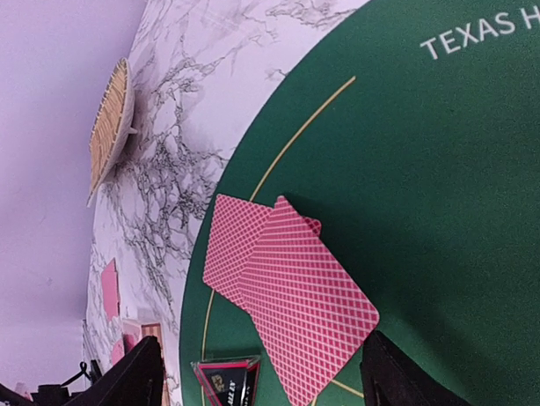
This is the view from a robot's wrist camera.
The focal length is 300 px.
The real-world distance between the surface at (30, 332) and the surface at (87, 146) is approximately 44.0 cm.
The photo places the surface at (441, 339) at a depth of 9.4 cm.
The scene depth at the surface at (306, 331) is 11.6 cm.
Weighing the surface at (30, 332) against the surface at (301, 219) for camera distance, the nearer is the surface at (301, 219).
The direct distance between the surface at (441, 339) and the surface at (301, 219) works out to 8.0 cm.
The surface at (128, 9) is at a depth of 45.7 cm.
